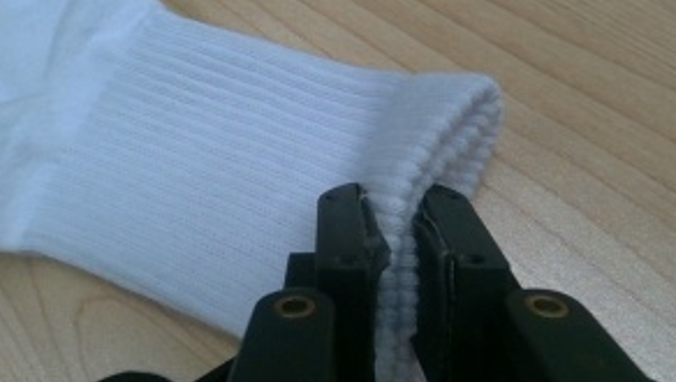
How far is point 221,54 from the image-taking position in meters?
0.13

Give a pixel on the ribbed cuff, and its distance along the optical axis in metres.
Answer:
(434, 151), 0.094 metres

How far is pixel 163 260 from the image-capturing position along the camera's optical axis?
10.7 centimetres

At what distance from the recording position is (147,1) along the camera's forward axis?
0.15 meters

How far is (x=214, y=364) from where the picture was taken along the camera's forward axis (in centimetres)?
10.2

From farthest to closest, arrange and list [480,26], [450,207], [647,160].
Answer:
[480,26] → [647,160] → [450,207]

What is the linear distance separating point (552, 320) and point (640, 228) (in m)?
0.06

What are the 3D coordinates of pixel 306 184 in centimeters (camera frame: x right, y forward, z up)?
(-0.7, 10.9, 0.1)

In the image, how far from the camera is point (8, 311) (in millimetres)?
133

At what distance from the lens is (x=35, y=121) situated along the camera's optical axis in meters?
0.14

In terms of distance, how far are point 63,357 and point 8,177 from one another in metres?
0.05

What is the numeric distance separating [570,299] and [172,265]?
3.01 inches

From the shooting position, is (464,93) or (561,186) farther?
(561,186)

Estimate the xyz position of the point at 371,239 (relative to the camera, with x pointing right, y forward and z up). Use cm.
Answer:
(0.6, 8.2, -0.8)

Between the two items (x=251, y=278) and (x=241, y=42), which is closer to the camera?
(x=251, y=278)

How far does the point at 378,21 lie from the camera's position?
5.70 inches

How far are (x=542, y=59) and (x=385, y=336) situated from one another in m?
0.09

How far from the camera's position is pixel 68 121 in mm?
133
